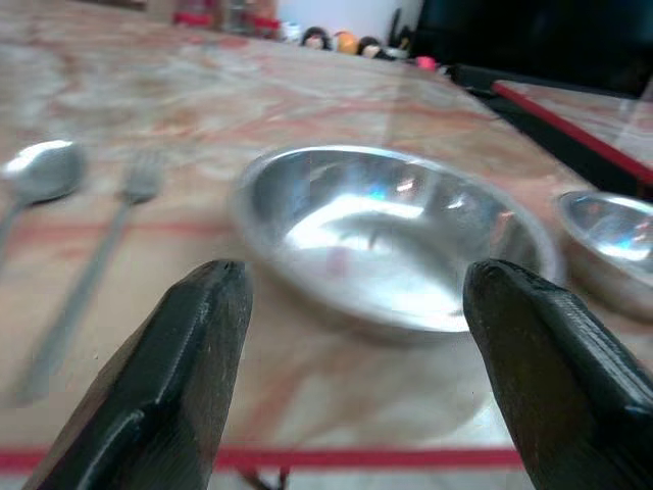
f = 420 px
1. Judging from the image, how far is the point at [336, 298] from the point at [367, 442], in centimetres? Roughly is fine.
approximately 5 centimetres
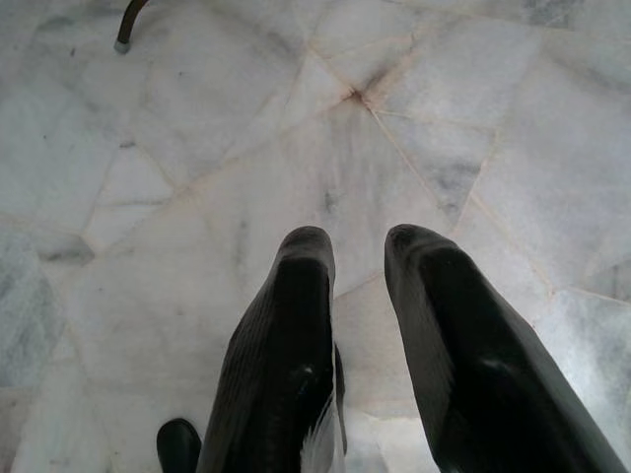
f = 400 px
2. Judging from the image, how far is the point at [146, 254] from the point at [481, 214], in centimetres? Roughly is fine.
approximately 62 centimetres
